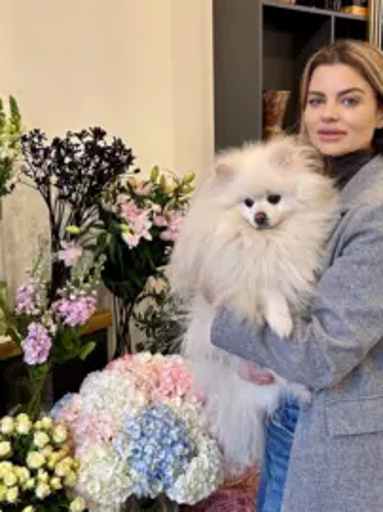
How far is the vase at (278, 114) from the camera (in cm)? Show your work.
Endpoints: (276, 90), (276, 135)
Physical span ≈ 18.0 cm
Apparent span = 135 - 90 = 45 px
Focal length ≈ 670 px
Distance = focal length · physical span / apparent span = 670 · 18.0 / 45 = 268.0 cm
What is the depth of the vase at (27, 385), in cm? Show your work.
Endpoints: (22, 362), (22, 412)
Physical span ≈ 13.4 cm
Apparent span = 412 - 362 = 50 px
Distance = focal length · physical span / apparent span = 670 · 13.4 / 50 = 179.6 cm
